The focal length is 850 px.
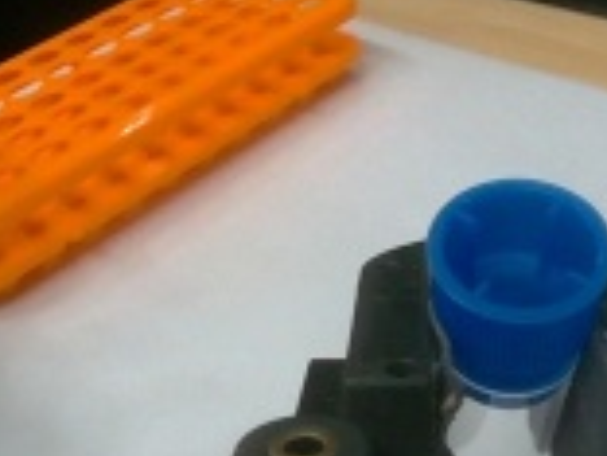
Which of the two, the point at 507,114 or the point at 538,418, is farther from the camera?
the point at 507,114

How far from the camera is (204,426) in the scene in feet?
0.999

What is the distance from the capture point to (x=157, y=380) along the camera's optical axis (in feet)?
1.079

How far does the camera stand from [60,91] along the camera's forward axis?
0.431 m

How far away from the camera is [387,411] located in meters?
0.074

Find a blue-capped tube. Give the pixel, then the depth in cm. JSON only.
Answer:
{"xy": [515, 372], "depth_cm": 8.3}

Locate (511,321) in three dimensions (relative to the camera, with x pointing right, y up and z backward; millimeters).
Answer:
(20, -9, -78)

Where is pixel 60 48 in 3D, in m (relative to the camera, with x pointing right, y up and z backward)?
(-0.126, 0.094, -0.471)

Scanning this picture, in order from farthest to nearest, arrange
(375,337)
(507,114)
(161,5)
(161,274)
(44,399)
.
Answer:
(161,5) → (507,114) → (161,274) → (44,399) → (375,337)

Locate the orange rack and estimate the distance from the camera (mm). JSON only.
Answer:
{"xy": [110, 111], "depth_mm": 406}

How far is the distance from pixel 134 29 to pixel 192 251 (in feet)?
0.501

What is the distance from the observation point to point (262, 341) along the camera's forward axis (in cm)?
33.1

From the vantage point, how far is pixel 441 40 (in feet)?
1.737

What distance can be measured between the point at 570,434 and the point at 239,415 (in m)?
0.226

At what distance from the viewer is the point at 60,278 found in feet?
1.292

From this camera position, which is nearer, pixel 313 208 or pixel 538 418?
pixel 538 418

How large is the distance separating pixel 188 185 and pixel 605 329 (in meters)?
0.361

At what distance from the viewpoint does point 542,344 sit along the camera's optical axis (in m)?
0.080

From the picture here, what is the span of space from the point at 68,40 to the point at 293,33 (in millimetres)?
129
